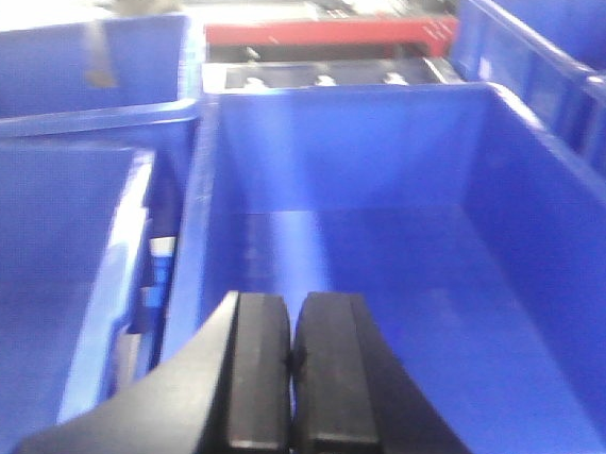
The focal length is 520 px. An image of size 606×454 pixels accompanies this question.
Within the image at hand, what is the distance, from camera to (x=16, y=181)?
0.491 metres

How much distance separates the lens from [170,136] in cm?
51.8

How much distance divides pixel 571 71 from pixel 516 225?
0.243 m

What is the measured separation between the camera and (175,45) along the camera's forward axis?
0.774 m

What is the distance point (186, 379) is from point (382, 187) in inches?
24.21

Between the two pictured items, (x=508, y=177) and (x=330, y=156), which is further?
(x=330, y=156)

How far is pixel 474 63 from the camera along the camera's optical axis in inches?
38.35

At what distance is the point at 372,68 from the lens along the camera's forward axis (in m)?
1.118

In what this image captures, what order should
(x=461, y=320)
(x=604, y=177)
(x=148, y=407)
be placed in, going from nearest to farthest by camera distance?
(x=148, y=407)
(x=461, y=320)
(x=604, y=177)

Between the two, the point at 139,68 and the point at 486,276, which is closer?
the point at 486,276

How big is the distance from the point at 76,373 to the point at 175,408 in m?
0.240

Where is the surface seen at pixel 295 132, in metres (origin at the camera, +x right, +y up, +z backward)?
(-0.009, 0.113, -0.626)

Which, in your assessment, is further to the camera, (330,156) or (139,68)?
(139,68)

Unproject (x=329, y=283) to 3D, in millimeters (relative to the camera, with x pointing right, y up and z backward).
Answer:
(29, -62, -588)

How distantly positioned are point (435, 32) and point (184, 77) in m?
0.797

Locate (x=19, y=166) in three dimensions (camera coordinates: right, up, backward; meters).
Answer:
(-0.265, 0.057, -0.483)

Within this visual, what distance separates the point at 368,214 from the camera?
2.270ft

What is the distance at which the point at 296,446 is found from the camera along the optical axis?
0.273 ft

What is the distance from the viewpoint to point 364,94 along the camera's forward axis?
0.608 m

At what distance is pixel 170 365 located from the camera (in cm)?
8.8

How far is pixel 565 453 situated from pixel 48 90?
30.72 inches

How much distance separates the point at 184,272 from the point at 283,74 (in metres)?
0.816

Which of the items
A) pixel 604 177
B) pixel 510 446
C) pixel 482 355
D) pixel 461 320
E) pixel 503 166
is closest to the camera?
pixel 510 446
